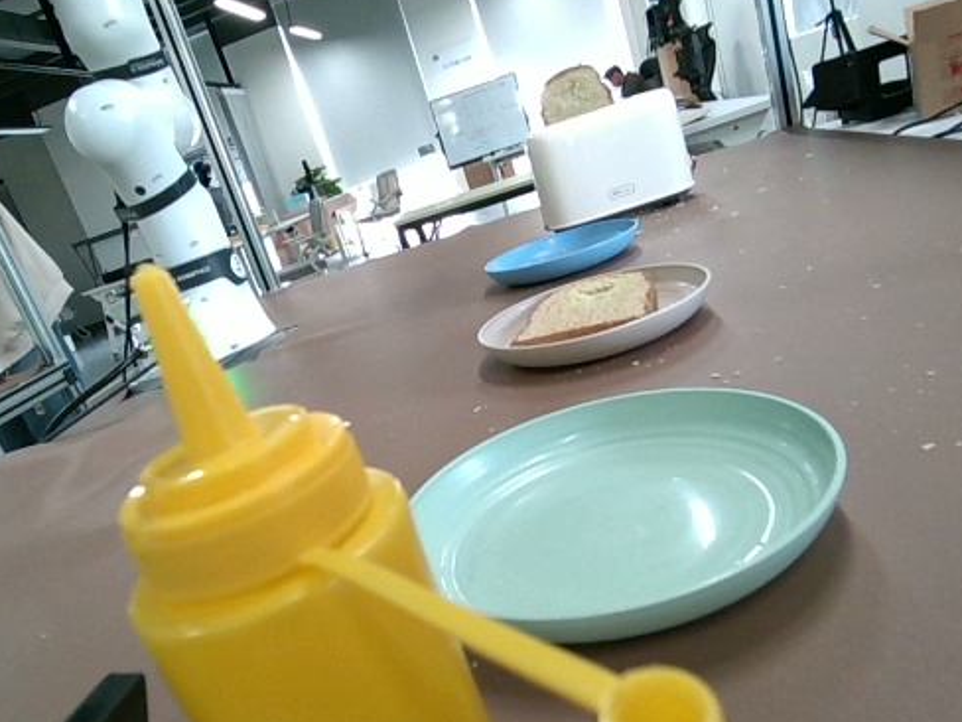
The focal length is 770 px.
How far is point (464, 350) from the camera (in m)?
0.746
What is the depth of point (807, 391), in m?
0.425
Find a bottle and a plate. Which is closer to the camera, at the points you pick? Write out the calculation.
Bottle: at (334, 709), depth ≈ 11.1 cm
Plate: at (618, 517), depth ≈ 35.6 cm
Comparison: 11.1 < 35.6
Closer: bottle
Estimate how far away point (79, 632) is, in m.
0.433
